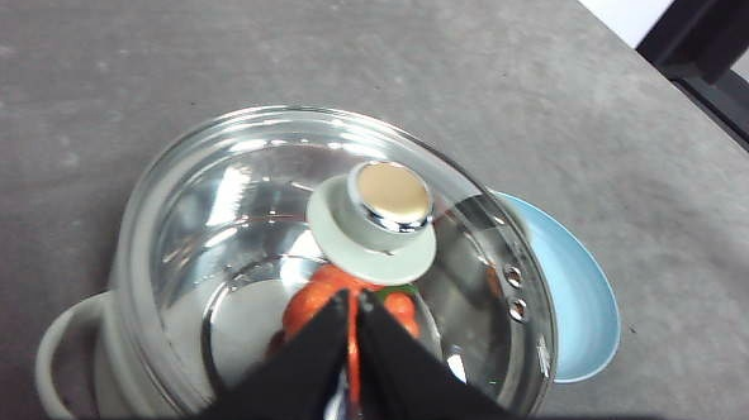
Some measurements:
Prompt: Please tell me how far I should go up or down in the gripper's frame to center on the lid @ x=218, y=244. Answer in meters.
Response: 0.089 m down

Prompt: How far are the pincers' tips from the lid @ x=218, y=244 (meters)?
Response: 0.251 m

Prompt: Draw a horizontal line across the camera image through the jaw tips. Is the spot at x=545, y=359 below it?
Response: yes

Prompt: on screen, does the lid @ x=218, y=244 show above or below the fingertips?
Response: above

